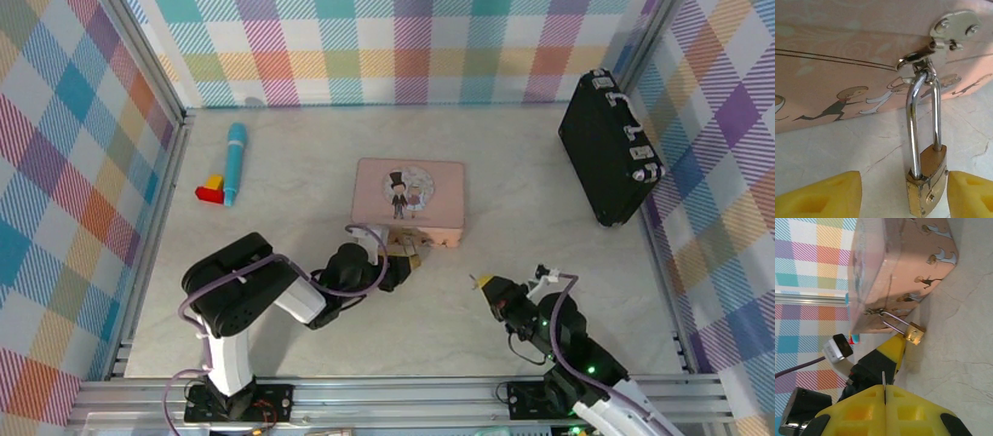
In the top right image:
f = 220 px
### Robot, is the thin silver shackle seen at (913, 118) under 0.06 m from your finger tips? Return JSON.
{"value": true}

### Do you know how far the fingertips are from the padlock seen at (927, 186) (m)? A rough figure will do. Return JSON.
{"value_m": 0.01}

